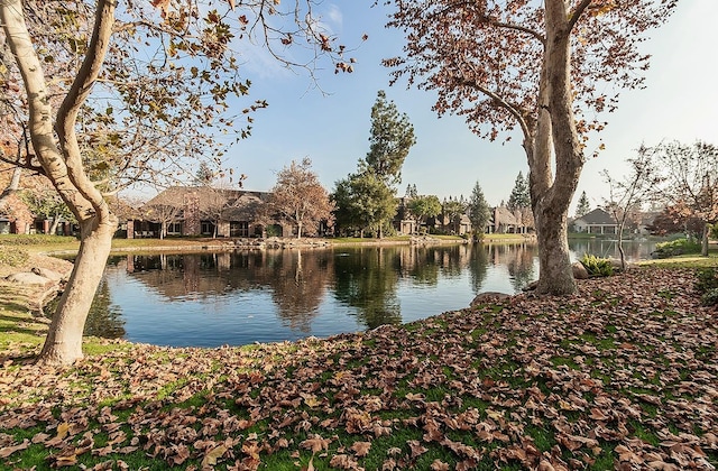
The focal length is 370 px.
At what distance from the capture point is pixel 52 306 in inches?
534

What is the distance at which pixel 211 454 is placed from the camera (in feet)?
11.3

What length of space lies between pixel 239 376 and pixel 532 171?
9580 mm

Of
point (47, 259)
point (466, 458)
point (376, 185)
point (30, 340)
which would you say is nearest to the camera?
point (466, 458)

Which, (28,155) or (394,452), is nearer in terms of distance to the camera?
(394,452)

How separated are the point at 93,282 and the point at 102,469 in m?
4.06

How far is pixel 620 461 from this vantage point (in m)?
3.11

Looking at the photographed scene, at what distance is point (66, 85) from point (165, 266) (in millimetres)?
23021

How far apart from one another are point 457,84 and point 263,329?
10548mm

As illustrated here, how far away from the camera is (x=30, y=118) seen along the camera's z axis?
5129 millimetres

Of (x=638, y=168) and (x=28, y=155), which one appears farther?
(x=638, y=168)

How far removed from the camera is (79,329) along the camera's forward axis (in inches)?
251

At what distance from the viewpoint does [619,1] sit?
1022cm

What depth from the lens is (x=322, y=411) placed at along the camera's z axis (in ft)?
13.8

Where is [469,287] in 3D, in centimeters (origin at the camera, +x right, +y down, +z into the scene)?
(602, 284, 1992)

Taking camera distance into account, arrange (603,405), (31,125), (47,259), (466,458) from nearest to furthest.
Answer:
(466,458) → (603,405) → (31,125) → (47,259)

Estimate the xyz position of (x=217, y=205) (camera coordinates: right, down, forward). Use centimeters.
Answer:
(-1869, -391, 4816)

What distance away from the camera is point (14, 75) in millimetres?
6250

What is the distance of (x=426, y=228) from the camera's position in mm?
74688

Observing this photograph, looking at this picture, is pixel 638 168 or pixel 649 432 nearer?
pixel 649 432

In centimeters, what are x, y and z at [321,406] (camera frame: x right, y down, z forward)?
(-45, 203, 433)

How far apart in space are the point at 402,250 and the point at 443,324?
3708 centimetres

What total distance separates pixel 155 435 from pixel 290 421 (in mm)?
1392
